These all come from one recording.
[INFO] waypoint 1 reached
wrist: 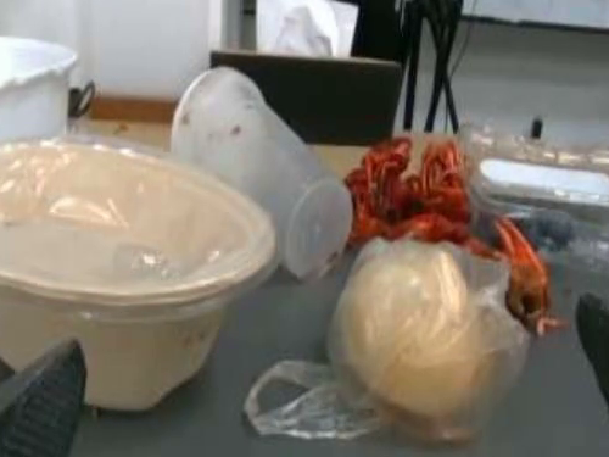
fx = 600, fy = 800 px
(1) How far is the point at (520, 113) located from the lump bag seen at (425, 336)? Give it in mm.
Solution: About 2793mm
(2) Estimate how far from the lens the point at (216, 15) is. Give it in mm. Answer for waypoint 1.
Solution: About 784mm
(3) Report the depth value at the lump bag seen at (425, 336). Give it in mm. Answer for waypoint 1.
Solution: About 269mm
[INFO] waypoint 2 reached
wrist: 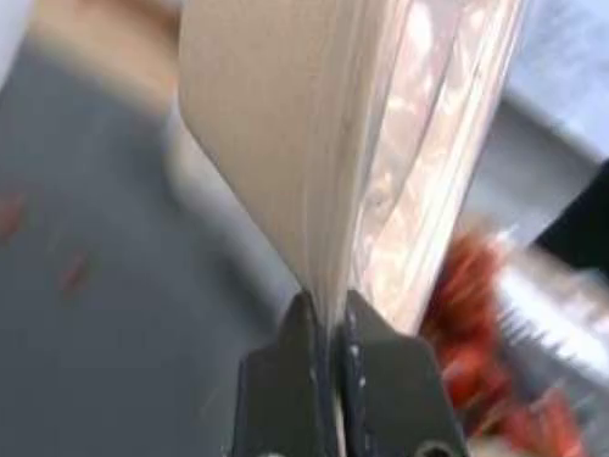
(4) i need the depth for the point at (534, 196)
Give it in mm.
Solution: About 2981mm
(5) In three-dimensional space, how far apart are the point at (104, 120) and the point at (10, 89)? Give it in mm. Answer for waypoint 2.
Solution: About 58mm
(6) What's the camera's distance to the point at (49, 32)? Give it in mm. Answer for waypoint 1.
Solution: About 772mm
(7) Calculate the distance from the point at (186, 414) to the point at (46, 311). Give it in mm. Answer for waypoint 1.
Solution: About 80mm
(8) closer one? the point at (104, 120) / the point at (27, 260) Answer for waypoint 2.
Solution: The point at (27, 260)
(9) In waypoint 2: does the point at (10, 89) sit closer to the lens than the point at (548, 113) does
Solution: Yep
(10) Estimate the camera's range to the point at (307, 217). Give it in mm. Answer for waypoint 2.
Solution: About 148mm
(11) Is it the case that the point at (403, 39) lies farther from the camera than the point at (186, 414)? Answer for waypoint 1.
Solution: Yep
